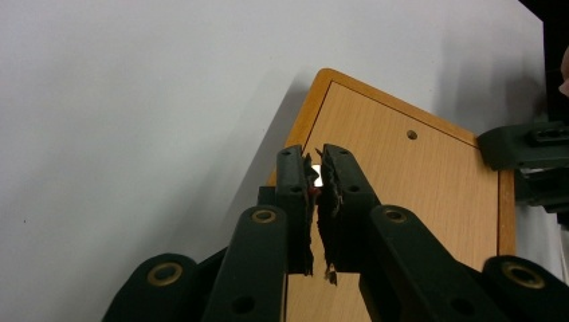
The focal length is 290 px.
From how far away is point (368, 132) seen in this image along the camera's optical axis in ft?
0.506

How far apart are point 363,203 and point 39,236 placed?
115mm

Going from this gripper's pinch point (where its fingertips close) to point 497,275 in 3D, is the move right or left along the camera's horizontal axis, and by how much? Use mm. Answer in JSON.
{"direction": "right", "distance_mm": 30}

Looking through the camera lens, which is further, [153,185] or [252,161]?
[252,161]

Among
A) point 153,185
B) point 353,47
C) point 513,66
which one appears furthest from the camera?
point 513,66

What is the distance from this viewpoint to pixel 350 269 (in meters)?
0.079

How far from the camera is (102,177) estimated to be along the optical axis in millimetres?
120

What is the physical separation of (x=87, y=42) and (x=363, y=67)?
6.38 inches

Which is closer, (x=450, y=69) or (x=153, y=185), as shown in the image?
(x=153, y=185)

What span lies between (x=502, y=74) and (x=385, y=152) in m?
0.212

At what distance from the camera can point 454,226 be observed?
146 millimetres

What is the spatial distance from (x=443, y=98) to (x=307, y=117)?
14.3 centimetres

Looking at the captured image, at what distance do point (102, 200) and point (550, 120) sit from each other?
37.7 cm

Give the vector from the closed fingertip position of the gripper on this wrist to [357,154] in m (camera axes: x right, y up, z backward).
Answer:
(0.027, 0.011, -0.033)

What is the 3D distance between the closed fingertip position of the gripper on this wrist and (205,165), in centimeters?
5.3

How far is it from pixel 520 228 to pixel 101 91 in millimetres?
279

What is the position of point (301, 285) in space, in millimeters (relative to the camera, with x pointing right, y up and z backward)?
(6, -42, -98)

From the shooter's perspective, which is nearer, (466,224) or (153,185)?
(153,185)

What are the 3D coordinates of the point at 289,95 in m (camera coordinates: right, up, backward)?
(0.003, 0.038, -0.170)

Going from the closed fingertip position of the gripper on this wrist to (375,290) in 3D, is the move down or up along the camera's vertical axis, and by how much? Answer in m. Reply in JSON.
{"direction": "down", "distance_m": 0.024}

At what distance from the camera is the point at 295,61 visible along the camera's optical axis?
18.1 centimetres

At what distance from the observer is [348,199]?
0.243 ft

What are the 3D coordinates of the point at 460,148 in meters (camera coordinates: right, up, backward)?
(0.101, 0.007, -0.166)

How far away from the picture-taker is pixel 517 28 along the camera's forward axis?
32.0cm

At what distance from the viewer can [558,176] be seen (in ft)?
0.604

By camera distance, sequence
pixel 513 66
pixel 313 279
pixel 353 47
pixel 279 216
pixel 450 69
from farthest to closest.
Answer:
pixel 513 66 > pixel 450 69 > pixel 353 47 > pixel 313 279 > pixel 279 216

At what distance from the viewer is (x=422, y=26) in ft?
0.819
